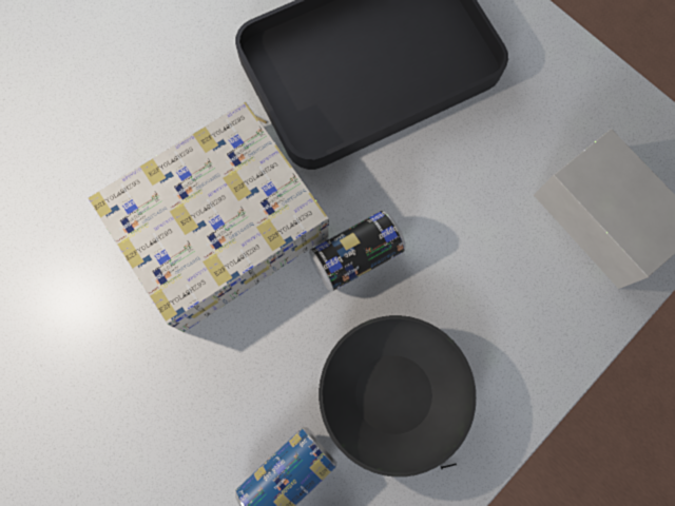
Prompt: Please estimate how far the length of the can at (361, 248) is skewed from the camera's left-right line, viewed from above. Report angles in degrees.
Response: Approx. 30 degrees

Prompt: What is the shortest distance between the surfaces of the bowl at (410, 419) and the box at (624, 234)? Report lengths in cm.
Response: Approx. 24.5 cm

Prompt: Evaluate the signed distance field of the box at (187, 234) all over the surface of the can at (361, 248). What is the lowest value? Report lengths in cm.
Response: Approx. 0.8 cm

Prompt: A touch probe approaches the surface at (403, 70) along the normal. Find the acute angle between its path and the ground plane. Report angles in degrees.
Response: Approx. 90 degrees

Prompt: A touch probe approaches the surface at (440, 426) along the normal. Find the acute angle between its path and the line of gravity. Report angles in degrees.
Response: Approx. 34 degrees

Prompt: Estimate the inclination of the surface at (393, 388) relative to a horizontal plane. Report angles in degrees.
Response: Approx. 0 degrees

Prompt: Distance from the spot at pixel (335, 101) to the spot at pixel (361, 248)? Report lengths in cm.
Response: Approx. 25.3 cm

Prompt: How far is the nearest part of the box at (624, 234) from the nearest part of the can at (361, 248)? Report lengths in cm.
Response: Approx. 21.5 cm

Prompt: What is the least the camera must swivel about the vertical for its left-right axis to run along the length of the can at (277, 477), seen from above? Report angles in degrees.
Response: Approx. 42 degrees

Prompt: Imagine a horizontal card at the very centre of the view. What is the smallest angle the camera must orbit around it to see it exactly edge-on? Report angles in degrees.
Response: Approx. 77 degrees

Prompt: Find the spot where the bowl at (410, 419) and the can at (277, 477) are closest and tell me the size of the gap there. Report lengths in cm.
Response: Approx. 1.2 cm

